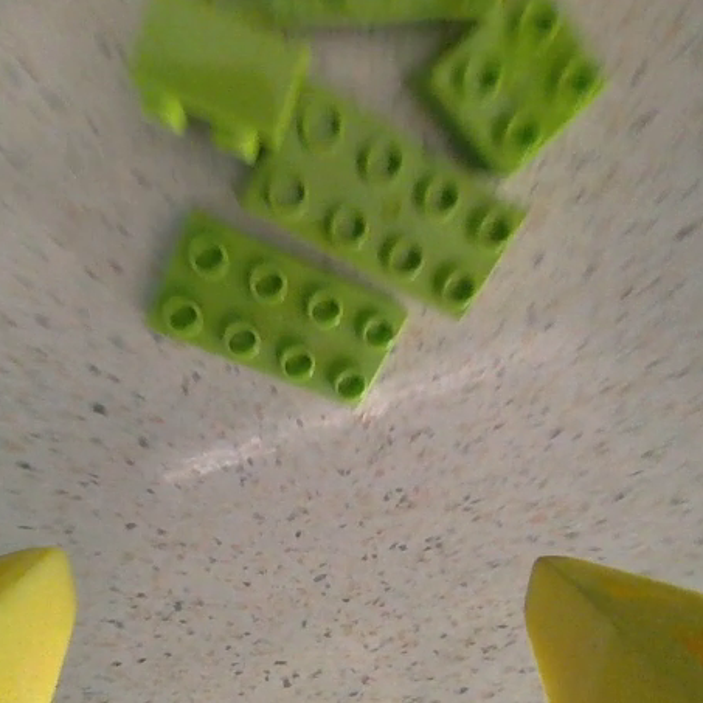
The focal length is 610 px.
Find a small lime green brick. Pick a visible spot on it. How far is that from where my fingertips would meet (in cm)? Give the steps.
Where the fingertips would meet: pixel (298, 585), depth ≈ 9.3 cm
Small lime green brick: pixel (512, 84), depth ≈ 13.4 cm
Ahead = object depth − fingertip depth = 13.4 − 9.3 = 4.1 cm
Right of the fingertips ≈ 4.9 cm
Down from the fingertips ≈ -9.7 cm
Straight-line distance = √(ahead² + right² + down²) = √(4.1² + 4.9² + (-9.7)²) = 11.6 cm
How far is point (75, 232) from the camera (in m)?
0.15
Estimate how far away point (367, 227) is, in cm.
13.9
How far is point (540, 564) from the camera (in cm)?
9.0
